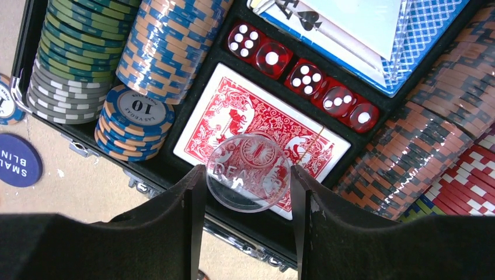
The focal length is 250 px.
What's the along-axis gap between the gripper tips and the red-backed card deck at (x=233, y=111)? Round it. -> About 3 cm
